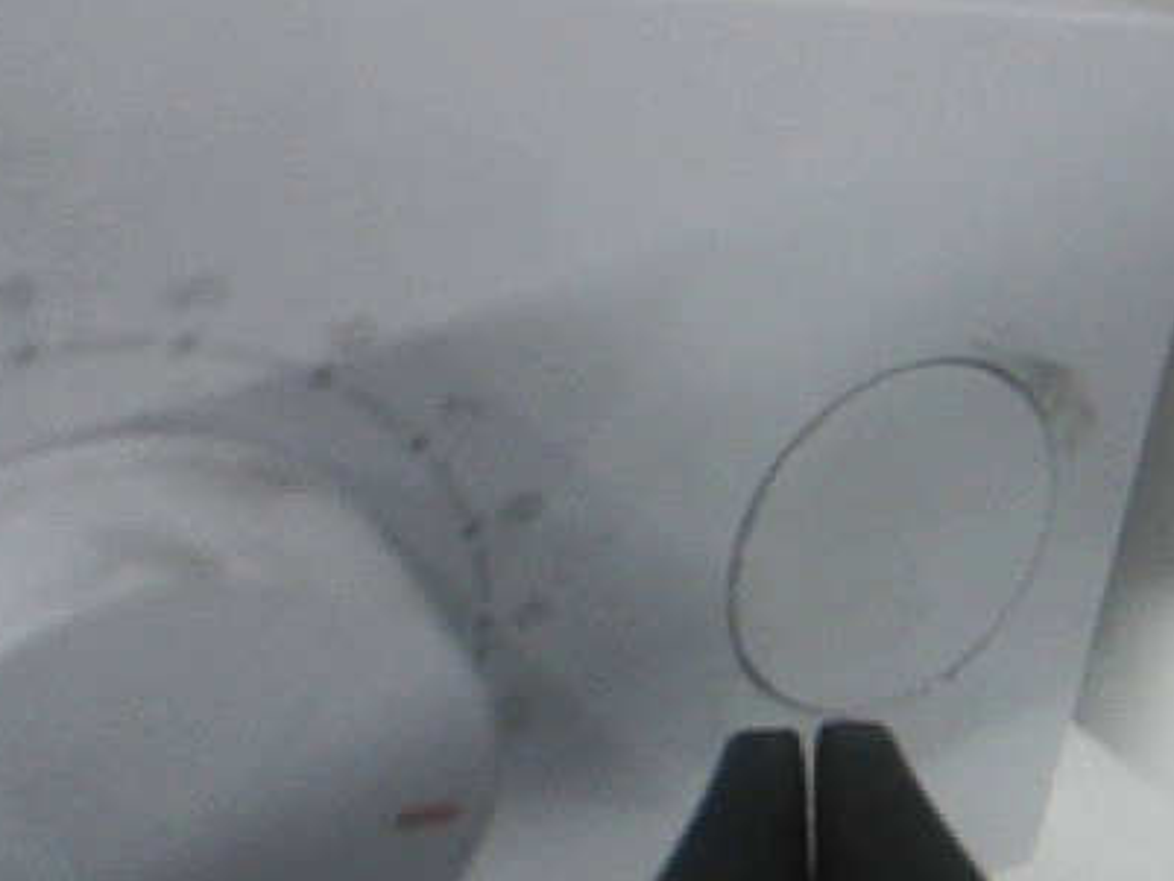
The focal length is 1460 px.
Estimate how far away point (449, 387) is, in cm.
9.7
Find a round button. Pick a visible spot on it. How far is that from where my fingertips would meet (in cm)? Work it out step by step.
Where the fingertips would meet: at (779, 837), depth ≈ 12.0 cm
Round button: at (894, 531), depth ≈ 12.4 cm
Forward = object depth - fingertip depth = 12.4 - 12.0 = 0.4 cm
Right of the fingertips ≈ 1.0 cm
Down from the fingertips ≈ -2.5 cm
Straight-line distance = √(forward² + right² + down²) = √(0.4² + 1.0² + (-2.5)²) = 2.7 cm
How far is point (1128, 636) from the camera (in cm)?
16.2
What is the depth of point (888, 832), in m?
0.099
